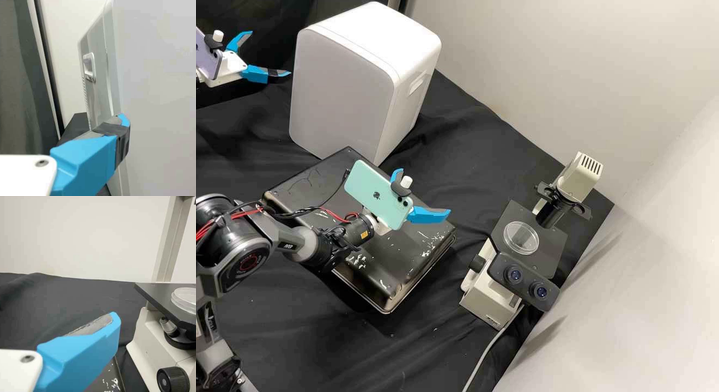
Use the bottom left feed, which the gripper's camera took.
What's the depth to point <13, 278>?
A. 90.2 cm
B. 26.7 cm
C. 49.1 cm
A.

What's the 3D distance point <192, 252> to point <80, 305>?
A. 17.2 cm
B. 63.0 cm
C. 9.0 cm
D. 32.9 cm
B.

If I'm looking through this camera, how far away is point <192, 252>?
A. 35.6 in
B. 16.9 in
A.

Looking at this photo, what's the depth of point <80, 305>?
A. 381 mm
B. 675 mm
B.

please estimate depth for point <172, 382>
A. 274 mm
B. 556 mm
A.

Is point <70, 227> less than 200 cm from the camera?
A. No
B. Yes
B.

